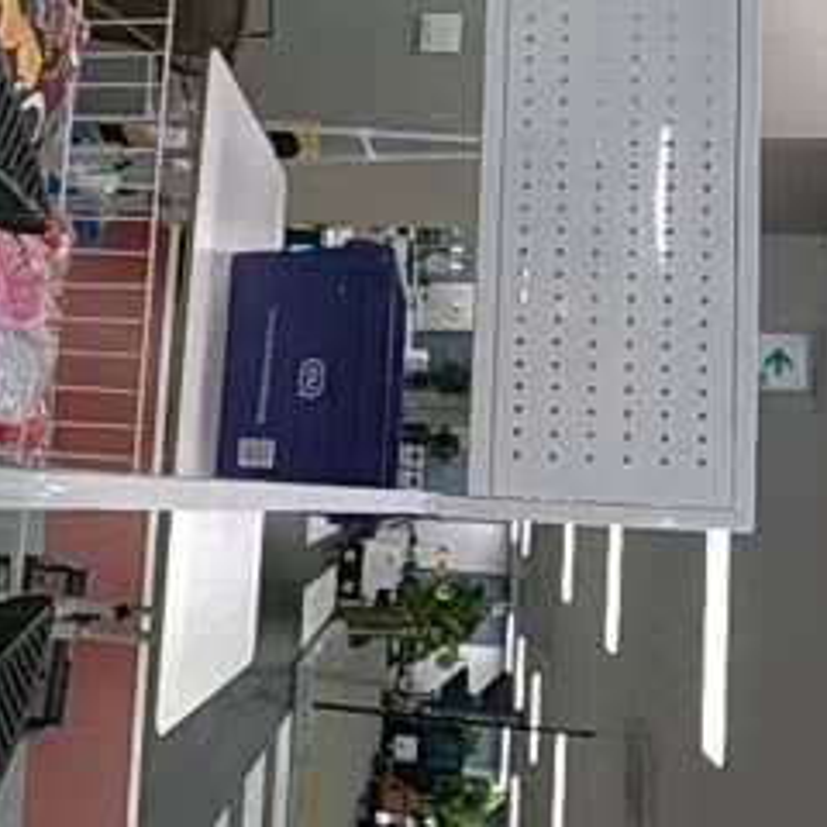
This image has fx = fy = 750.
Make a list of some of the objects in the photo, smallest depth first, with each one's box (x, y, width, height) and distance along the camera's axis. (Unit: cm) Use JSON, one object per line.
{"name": "white perforated metal panel", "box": [476, 0, 282, 527], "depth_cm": 52.5}
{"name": "dark blue box", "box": [217, 245, 190, 241], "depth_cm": 143.5}
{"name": "green exit sign", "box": [758, 334, 55, 59], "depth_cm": 298.5}
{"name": "green potted plant", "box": [341, 575, 162, 93], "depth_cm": 905.5}

